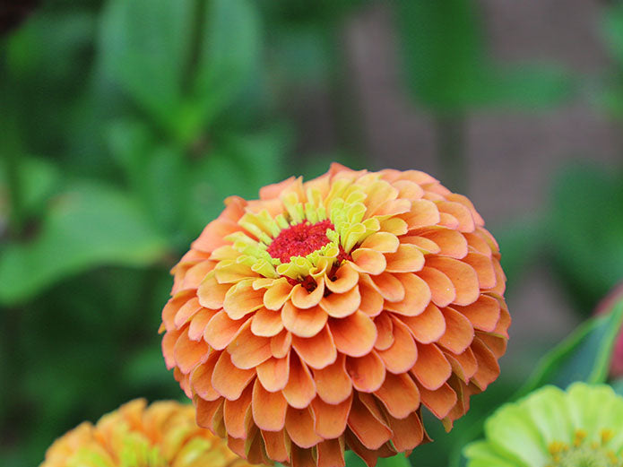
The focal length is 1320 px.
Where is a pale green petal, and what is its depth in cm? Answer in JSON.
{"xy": [517, 436], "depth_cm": 29.7}
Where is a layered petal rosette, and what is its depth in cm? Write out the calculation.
Pixel: (337, 317)
Edges: (176, 371), (498, 263)
Span in the image = √((498 - 176)² + (371 - 263)²) = 340 px
Physical span ≈ 6.8 cm
Distance from the camera = focal length × physical span / span in the image = 1320 × 6.8 / 340 = 26.4 cm
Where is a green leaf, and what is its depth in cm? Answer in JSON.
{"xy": [581, 352], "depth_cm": 34.1}
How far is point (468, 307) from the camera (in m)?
0.27
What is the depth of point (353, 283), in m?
0.26
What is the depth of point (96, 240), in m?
0.45
